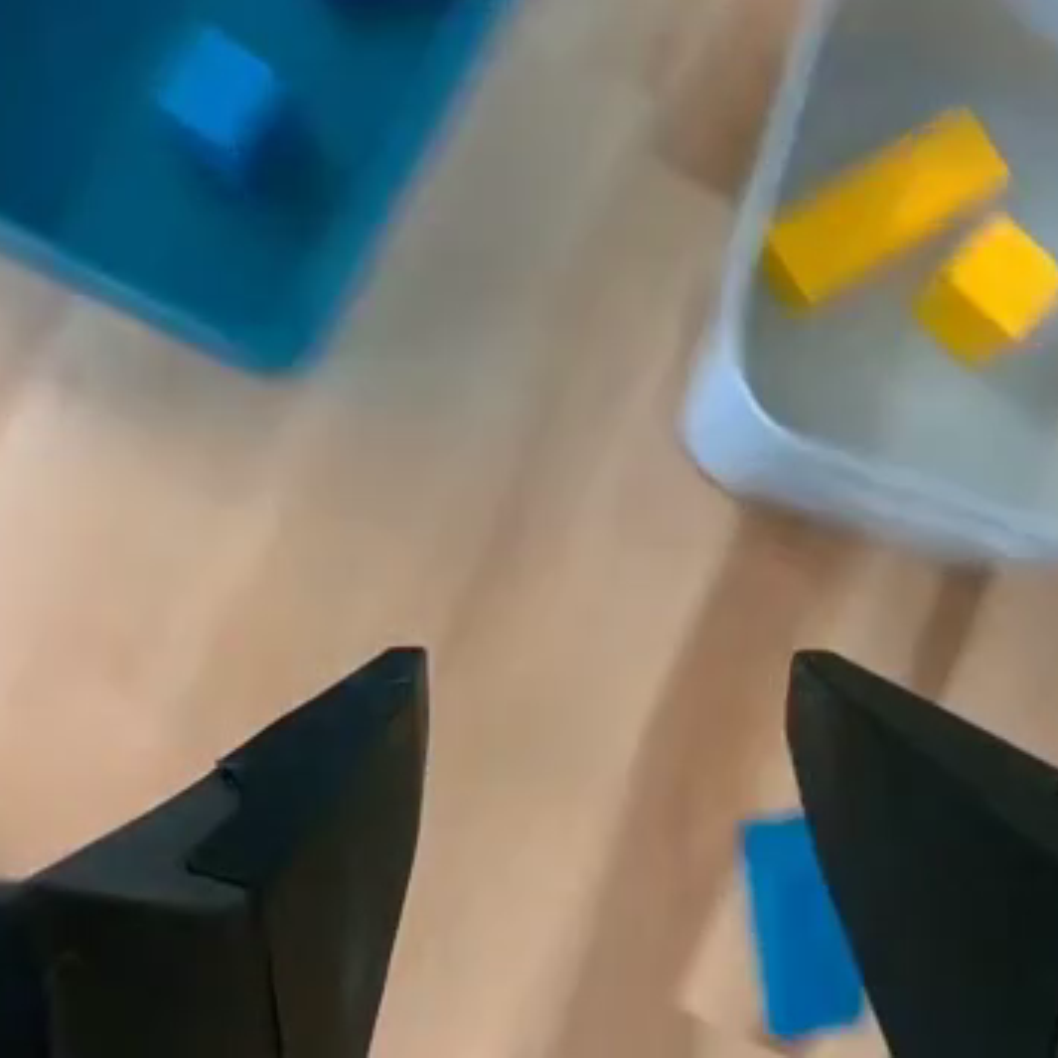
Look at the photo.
[request] If the image were wrongly displayed as its mirror image, which way would one look from the blue block at pixel [806, 964] to find the yellow cube at pixel [996, 287], right or left?
[reply] left
[request] If the left half of the photo were blacked out, could you still see the yellow cube at pixel [996, 287]?
[reply] yes
[request] For someone looking through this camera's viewfinder, is the yellow block at pixel [931, 177] on their right or left?
[reply] right
[request] After a left-right flip of the picture, where would the blue cube at pixel [222, 99] sit relative to the blue block at pixel [806, 964]: right or left?
[reply] right
[request] If you reflected this image in a mirror held along its bottom edge, would the reflection show the blue cube at pixel [222, 99] to the right or left of the yellow block at pixel [931, 177]?
[reply] left
